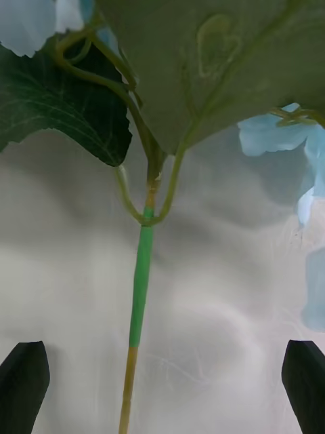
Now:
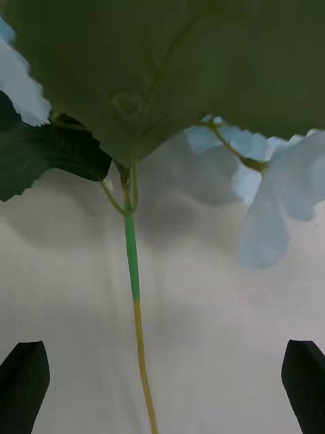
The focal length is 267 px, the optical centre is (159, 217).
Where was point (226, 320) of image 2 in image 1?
[255, 361]
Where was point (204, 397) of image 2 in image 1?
out of view
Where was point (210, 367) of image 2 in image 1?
[232, 421]
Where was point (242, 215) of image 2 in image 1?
[283, 229]
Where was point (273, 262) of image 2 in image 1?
[314, 288]
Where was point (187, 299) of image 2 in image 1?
[208, 336]
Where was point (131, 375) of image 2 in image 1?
out of view
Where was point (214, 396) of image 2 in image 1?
out of view
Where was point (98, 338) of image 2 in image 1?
[83, 393]
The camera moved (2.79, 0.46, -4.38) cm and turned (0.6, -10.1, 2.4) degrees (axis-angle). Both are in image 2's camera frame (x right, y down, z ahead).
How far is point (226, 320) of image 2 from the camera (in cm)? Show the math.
Match in image 1: (255, 361)
Lens distortion: small
With the camera's turn undone = (255, 361) rotated by (-0.6, 10.1, -2.4) degrees = (320, 372)
Parallax in x = 320 - 226 = 94 px
Pixels from centre = 320 - 159 = 161 px
Depth = (focal length · move right - pixels from centre · move ahead) / parallax = (267 · 2.79 - 161 · (-4.38)) / 94 = (744.93 - (-705.18)) / 94 = 1450.11 / 94 = 15.4 cm
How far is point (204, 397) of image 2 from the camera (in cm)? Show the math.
Match in image 1: out of view, so can't triangulate
Depth by eye ≈ 15.6 cm
